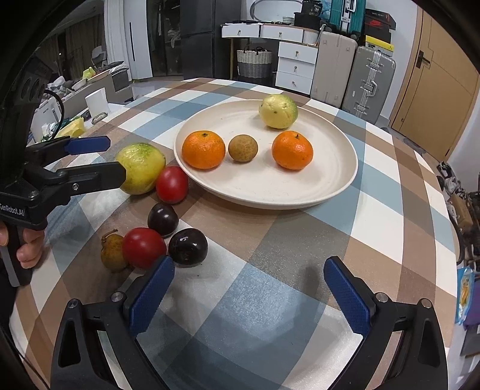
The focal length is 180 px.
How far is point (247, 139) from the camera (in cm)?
18.5
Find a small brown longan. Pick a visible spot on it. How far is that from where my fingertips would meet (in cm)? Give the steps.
Where the fingertips would meet: pixel (250, 258), depth ≈ 12.9 cm
Small brown longan: pixel (243, 148), depth ≈ 18.3 cm
Forward = object depth − fingertip depth = 18.3 − 12.9 = 5.4 cm
Right of the fingertips ≈ -0.6 cm
Down from the fingertips ≈ -9.8 cm
Distance = √(forward² + right² + down²) = √(5.4² + (-0.6)² + (-9.8)²) = 11.2 cm
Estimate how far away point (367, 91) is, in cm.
115.4
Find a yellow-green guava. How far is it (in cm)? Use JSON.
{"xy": [278, 112], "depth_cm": 21.8}
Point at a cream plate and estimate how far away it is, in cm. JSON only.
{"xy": [300, 192], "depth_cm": 18.0}
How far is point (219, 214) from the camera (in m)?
0.164
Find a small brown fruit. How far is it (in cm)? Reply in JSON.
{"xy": [112, 252], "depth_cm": 11.0}
